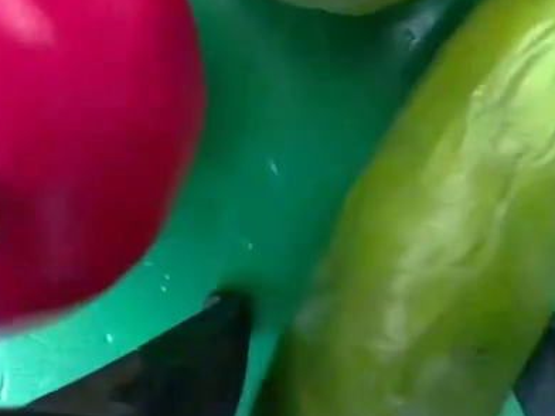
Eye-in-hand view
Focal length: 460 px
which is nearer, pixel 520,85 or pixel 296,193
Pixel 520,85.
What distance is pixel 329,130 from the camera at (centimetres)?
9.5 cm.
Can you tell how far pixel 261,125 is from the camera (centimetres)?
9.6 cm.
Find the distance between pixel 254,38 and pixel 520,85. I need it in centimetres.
5.3 cm.
